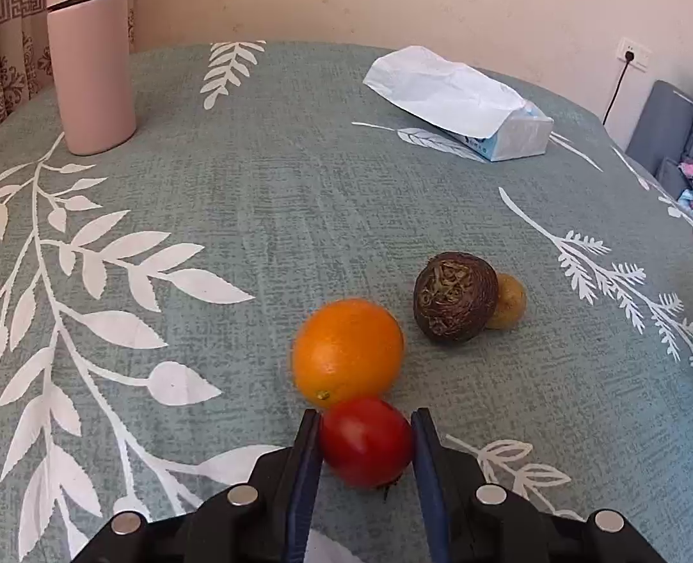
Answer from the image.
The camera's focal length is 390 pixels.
Q: Distance, the desk at <256, 217> to the red tomato at <366, 449> (millimeters)? No need to be exact. Digits only.
A: 147
Q: depth from camera for the red tomato at <366, 449>
Measure in millimeters. No need to be exact. Digits only.
A: 101
Q: Say whether the tissue pack at <460, 102> sits closer to the lens than the big orange at <347, 350> does. (Y/N)
A: N.
